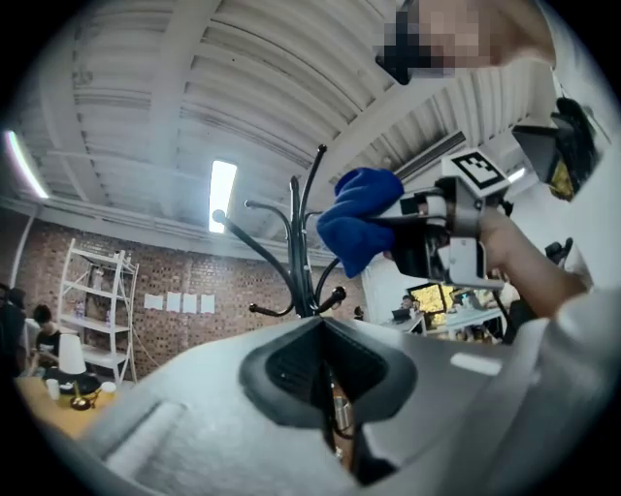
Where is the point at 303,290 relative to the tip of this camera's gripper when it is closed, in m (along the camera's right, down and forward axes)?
(-0.030, 0.029, 0.158)

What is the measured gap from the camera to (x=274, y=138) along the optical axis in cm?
117.8

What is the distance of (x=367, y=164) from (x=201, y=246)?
266.8cm

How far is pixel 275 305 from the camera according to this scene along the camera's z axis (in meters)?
2.419

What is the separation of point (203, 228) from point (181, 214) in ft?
1.938

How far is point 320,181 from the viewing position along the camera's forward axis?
57.98 inches

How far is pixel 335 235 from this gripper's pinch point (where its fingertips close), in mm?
75

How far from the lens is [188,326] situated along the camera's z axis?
1480mm

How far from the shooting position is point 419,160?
126.2 cm

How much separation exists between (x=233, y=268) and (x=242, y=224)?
2.565 ft

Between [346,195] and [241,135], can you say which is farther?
[241,135]

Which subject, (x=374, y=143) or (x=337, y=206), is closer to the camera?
(x=337, y=206)

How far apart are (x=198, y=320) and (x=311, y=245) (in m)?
2.538

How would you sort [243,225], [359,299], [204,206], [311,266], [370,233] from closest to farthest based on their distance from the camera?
[370,233], [204,206], [243,225], [311,266], [359,299]

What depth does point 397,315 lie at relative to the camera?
2242 mm

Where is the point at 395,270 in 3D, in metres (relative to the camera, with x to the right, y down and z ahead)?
(2.127, 0.652, 3.563)

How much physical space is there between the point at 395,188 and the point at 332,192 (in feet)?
6.516

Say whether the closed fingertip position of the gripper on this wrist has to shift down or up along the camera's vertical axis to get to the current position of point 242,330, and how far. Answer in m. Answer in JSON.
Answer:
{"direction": "down", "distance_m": 1.243}

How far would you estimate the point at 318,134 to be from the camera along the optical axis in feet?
3.944

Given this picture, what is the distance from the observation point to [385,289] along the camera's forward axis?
12.046 ft

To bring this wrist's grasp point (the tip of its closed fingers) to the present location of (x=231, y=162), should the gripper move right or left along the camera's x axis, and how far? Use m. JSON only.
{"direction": "left", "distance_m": 0.577}

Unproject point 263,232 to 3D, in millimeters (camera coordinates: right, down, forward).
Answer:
(-891, -247, 2448)

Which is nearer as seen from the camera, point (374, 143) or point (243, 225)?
point (374, 143)

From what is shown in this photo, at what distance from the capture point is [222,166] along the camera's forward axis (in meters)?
0.835

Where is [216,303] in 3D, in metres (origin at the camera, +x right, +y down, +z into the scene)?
(-1.454, 0.857, 1.855)

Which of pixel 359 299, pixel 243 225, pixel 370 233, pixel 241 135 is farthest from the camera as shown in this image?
pixel 359 299

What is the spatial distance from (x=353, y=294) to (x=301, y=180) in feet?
10.637
